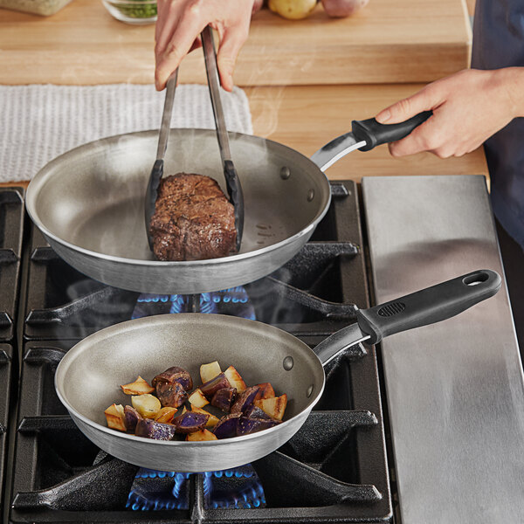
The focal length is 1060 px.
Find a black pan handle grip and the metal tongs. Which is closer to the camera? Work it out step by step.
Black pan handle grip: at (428, 304), depth ≈ 80.6 cm
Metal tongs: at (220, 137), depth ≈ 92.5 cm
Depths: 80.6 < 92.5
Closer to the camera: black pan handle grip
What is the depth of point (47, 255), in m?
0.933
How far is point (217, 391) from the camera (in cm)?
79.9
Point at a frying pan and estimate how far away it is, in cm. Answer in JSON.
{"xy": [237, 350], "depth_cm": 83.2}
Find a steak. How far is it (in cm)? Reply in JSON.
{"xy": [192, 219], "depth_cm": 90.3}
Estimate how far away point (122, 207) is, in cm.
99.1
